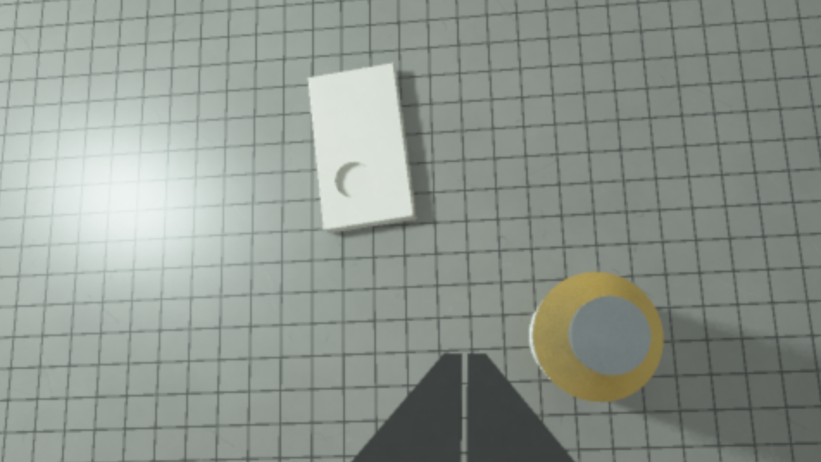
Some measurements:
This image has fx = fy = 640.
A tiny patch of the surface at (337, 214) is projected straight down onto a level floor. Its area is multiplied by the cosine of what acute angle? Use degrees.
0°
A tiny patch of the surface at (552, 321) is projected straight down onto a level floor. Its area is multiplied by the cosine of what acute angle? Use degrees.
59°
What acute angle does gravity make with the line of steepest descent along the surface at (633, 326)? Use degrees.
90°
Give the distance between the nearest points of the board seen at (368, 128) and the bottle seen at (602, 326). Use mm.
92 millimetres
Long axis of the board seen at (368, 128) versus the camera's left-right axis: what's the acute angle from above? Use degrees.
83°
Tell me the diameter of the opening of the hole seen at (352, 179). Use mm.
23 millimetres
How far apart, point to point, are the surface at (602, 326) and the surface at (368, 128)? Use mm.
213 millimetres
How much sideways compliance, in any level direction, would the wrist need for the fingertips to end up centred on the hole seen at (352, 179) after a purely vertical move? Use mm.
137 millimetres
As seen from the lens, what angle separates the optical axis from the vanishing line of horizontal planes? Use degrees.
76°
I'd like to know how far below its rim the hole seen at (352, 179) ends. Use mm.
5 millimetres
